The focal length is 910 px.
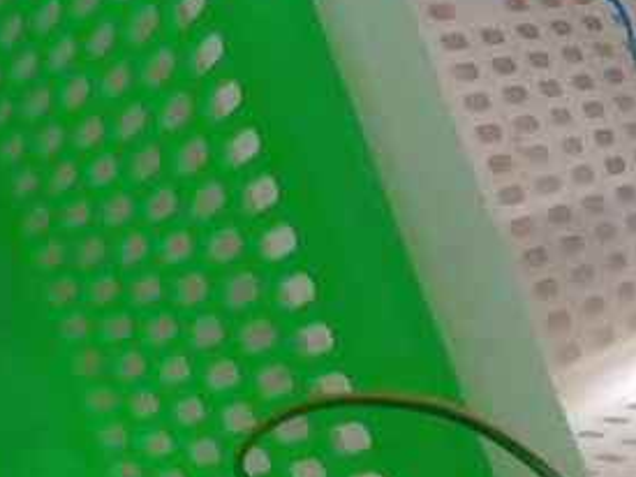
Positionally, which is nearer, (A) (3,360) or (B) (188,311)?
(B) (188,311)

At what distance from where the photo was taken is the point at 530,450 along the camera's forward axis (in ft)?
0.360

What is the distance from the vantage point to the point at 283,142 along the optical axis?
0.121m

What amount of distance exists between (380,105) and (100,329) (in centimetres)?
7.6

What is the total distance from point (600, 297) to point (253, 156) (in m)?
0.167

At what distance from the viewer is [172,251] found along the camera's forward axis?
14.5 centimetres

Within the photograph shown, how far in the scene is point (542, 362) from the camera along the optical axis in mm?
114

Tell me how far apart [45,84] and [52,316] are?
0.043 meters

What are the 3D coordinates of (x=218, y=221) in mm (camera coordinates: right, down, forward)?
(-14, -2, 135)

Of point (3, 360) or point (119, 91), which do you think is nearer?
point (119, 91)

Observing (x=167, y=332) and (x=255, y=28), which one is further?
(x=167, y=332)

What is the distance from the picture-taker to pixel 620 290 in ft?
0.882

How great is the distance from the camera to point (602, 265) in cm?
26.7

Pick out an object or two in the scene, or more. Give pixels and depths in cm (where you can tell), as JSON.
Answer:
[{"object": "yellow cable", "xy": [341, 401]}, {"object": "green basket", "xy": [61, 56], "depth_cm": 15.8}]

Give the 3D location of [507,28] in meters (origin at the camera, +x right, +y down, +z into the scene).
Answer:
(0.057, -0.063, 0.274)

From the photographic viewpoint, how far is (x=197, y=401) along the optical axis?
148 mm

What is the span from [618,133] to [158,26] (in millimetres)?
192

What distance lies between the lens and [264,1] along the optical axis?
0.119 meters
